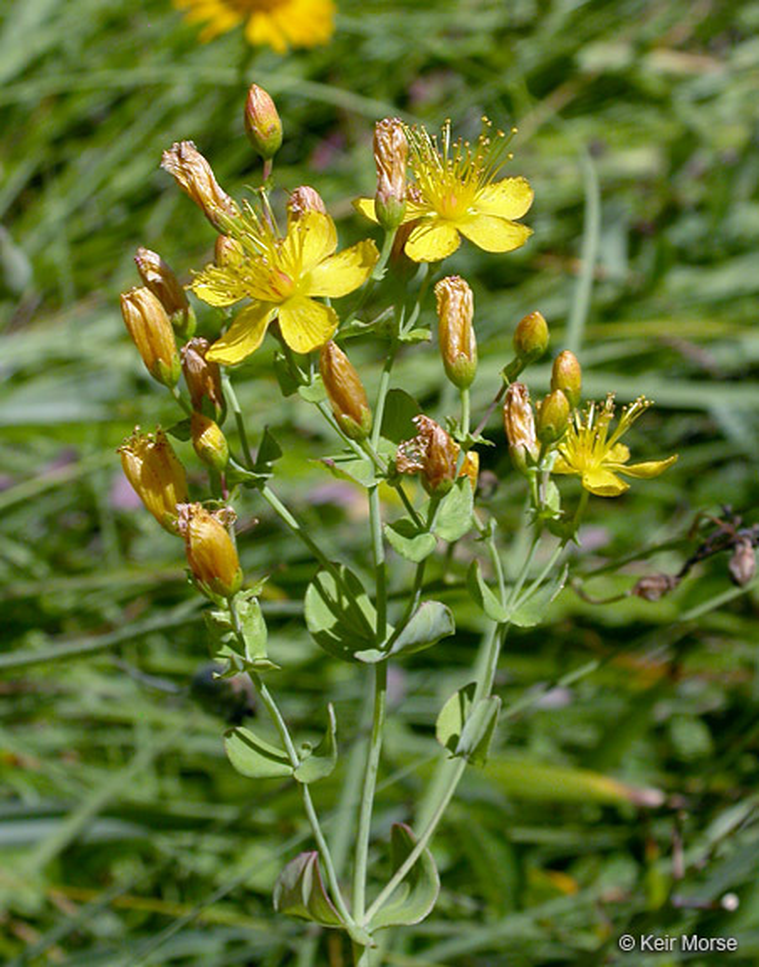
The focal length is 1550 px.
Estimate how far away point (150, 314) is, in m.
0.172
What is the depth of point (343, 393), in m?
0.164
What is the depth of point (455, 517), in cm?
17.0
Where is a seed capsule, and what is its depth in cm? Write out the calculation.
Position in the image: (457, 329)
Endpoints: (450, 276), (462, 388)
Size in pixels = √((462 − 450)² + (388 − 276)²) = 113 px
Physical size ≈ 1.3 cm
Depth = focal length × physical size ÷ size in pixels = 1550 × 1.3 ÷ 113 = 17.8 cm
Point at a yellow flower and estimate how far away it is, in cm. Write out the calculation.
Position in the image: (282, 282)
Endpoints: (205, 356), (373, 242)
Size in pixels = √((373 − 205)² + (356 − 242)²) = 203 px
Physical size ≈ 2.3 cm
Depth = focal length × physical size ÷ size in pixels = 1550 × 2.3 ÷ 203 = 17.6 cm
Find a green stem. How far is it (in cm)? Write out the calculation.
Position in the image: (459, 764)
Endpoints: (368, 922), (539, 536)
Size in pixels = √((539 − 368)² + (922 − 536)²) = 422 px
Physical size ≈ 4.8 cm
Depth = focal length × physical size ÷ size in pixels = 1550 × 4.8 ÷ 422 = 17.6 cm
